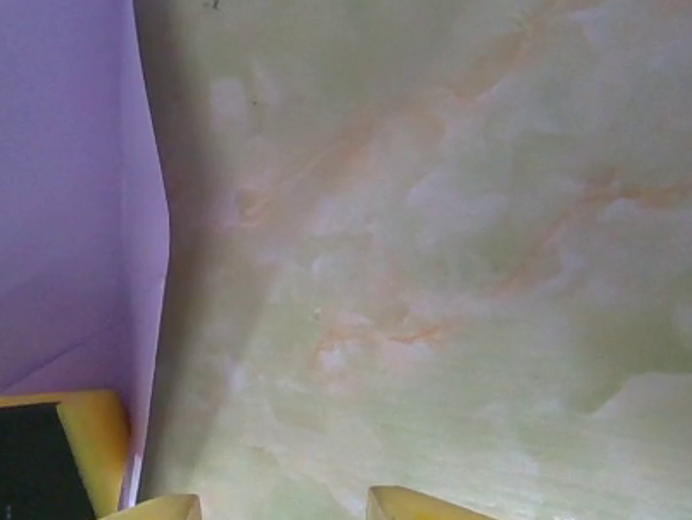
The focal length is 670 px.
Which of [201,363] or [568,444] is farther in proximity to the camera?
[201,363]

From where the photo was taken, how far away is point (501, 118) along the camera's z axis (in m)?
0.12

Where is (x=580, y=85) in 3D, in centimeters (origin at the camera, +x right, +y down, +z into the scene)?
(3.9, -2.9, 11.7)

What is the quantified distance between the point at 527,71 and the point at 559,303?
4.1 cm

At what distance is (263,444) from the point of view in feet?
0.54

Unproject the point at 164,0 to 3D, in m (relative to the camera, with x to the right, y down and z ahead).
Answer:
(-0.048, -0.068, 0.173)

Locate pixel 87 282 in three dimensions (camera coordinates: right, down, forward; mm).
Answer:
(-75, 7, 189)

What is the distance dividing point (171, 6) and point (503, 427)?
130 millimetres

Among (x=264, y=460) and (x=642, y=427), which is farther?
(x=264, y=460)

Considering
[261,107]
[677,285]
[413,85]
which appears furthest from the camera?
[261,107]

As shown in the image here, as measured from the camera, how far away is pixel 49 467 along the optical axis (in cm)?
14.9

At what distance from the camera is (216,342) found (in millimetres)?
171

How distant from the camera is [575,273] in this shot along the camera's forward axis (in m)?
0.12

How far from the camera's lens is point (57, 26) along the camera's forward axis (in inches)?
6.97

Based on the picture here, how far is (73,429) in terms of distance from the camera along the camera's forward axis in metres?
0.15

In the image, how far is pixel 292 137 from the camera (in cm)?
15.2

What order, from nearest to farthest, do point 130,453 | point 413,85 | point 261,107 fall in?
1. point 413,85
2. point 261,107
3. point 130,453

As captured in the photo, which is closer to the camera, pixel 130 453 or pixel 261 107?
pixel 261 107

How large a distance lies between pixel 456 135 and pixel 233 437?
0.310 ft

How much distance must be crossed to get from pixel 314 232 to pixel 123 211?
0.07 m

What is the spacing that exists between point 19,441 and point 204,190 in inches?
2.91

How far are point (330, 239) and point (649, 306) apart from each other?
64mm

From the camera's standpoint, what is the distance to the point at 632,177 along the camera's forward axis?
113 mm
